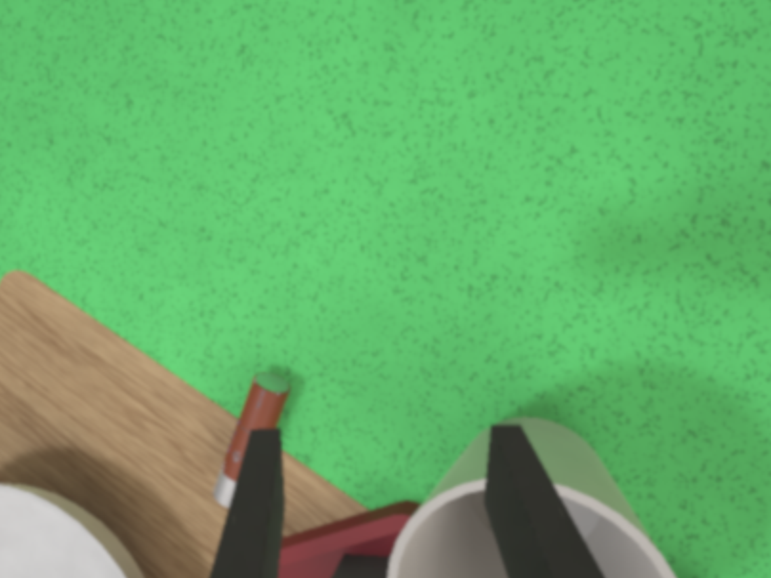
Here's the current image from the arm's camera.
Sideways distance, fingertips to the cup? Answer in a sentence.

Taken left-right from the claw, the cup is located 4.2cm to the right.

How far do I need to slide sideways to line up with the battery? Answer in a sentence.

The left/right gap between the gripper fingers and the battery measures 4.9cm to the left.

How far apart sideways are the gripper tips and the bowl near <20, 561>, and in what direction? Answer in a sentence.

The left/right displacement of the bowl relative to the tool tip is 19.9cm to the left.

How far forward of the tool tip is the cup, along the tool axis? Answer in a sentence.

For the fingertips to be even with the cup, the arm must advance 7.5cm.

From the tips of the fingers, how far forward along the approach axis is the battery? Answer in a sentence.

The battery lies ahead of the gripper tips, along the gripper axis, by 12.5cm.

Should the hand be moved left or right to match up with pixel <409, 323>? Tell me briefly.

To center on pixel <409, 323>, the arm must translate right.

How far is the cup displaced vertically from the end effector's aim, in the end effector frame? Answer in a sentence.

In the wrist camera image, the vertical offset of the cup from the gripper's pointing line is 11.0cm down.

